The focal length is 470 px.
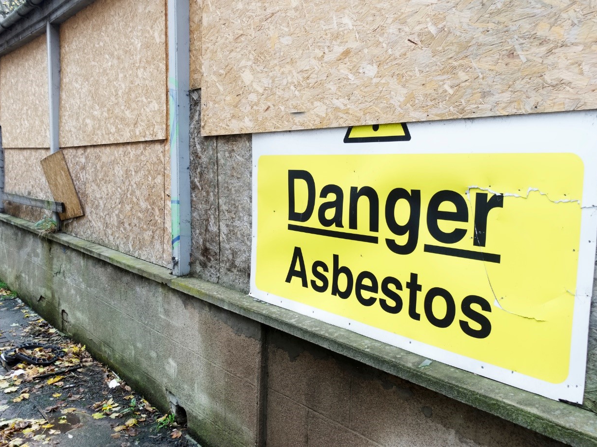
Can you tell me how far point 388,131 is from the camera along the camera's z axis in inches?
88.2

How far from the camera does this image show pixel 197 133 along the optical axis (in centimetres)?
361

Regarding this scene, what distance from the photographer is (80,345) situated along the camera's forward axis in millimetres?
5584

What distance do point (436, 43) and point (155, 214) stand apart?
2994 mm

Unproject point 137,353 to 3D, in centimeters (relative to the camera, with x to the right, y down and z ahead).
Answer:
(-152, 123, 443)

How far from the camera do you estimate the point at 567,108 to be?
5.41 ft

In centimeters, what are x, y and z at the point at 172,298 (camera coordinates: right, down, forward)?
(-104, 62, 386)

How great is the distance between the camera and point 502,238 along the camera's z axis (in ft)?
6.02

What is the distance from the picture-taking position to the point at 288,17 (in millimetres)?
2705

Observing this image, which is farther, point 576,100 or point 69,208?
point 69,208

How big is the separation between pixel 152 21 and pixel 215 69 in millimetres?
1264

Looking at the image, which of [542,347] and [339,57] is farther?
[339,57]

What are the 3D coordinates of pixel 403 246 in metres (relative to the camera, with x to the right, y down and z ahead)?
(0.48, 0.11, 2.16)

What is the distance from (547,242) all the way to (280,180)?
1.53 m

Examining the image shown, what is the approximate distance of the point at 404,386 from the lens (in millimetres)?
2216

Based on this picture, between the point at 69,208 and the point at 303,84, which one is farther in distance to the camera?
the point at 69,208

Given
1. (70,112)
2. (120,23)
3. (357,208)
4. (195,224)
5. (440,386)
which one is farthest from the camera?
(70,112)

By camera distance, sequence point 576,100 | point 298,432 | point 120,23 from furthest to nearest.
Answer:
point 120,23 → point 298,432 → point 576,100

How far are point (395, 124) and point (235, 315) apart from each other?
1.73 metres

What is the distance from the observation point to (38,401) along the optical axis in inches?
169

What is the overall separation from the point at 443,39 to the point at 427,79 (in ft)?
0.56

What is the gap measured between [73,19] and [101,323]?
368cm

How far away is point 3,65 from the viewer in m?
8.21
